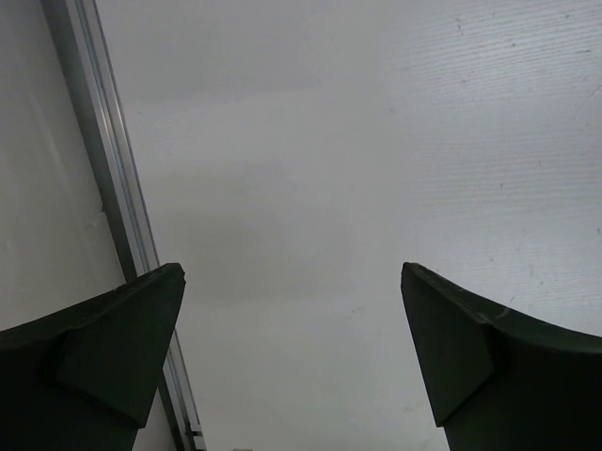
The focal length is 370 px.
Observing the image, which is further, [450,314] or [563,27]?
[563,27]

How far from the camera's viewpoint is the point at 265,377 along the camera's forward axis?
40.8cm

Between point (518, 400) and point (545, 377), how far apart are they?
1.1cm

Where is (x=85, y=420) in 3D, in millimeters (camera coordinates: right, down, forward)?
(-51, 45, 86)

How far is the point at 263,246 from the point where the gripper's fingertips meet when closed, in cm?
21.6

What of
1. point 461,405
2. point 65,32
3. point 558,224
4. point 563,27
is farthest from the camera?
point 65,32

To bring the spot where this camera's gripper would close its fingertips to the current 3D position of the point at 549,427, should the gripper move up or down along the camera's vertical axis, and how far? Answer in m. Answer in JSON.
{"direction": "down", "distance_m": 0.018}

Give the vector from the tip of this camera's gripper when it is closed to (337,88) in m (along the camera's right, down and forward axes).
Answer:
(0.034, -0.136, 0.161)

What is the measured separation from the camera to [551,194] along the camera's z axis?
0.31 metres

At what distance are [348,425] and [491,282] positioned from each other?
0.22 metres

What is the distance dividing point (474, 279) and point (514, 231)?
0.181 feet

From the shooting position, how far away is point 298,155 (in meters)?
0.33

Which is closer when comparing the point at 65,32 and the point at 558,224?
the point at 558,224

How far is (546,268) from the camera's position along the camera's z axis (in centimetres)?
32.8

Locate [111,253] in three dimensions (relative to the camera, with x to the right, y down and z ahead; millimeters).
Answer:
(-230, 27, 438)

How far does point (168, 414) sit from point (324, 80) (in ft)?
1.59

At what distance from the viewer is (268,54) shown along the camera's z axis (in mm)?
310

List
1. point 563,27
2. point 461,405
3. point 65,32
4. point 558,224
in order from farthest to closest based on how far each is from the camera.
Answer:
point 65,32, point 558,224, point 563,27, point 461,405

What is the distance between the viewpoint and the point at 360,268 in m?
0.35

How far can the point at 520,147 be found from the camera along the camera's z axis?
0.993 feet

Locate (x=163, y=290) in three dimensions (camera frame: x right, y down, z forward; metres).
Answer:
(-0.050, 0.022, 0.132)

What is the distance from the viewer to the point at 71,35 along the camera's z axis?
1.165 feet

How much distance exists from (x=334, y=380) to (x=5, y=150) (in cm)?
38.6

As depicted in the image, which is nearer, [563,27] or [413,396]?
[563,27]

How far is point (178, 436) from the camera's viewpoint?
0.52 m

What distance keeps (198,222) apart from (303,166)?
0.394 feet

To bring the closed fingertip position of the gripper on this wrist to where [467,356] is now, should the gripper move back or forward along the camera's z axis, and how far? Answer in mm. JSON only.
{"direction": "back", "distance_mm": 59}
